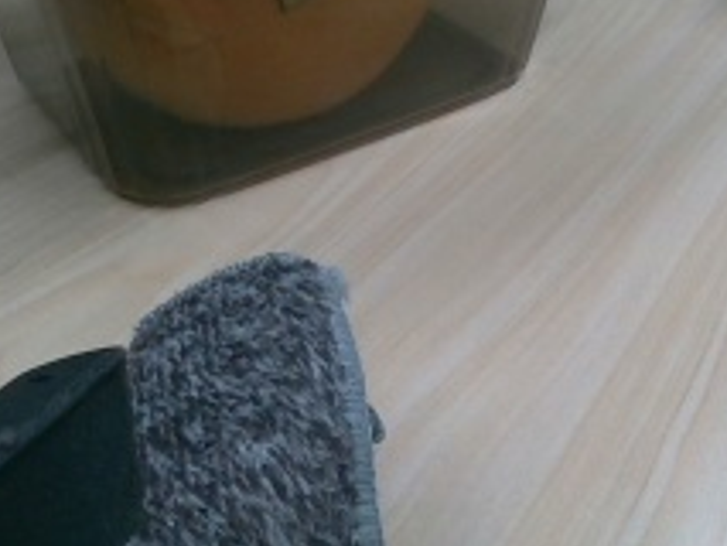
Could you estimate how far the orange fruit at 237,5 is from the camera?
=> The range from the camera to the orange fruit at 237,5 is 23.2 centimeters.
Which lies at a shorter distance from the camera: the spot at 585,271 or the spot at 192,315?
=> Of the spot at 585,271 and the spot at 192,315, the shallower in depth is the spot at 192,315.
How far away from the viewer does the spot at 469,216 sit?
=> The spot at 469,216 lies at roughly 26.8 centimeters from the camera.
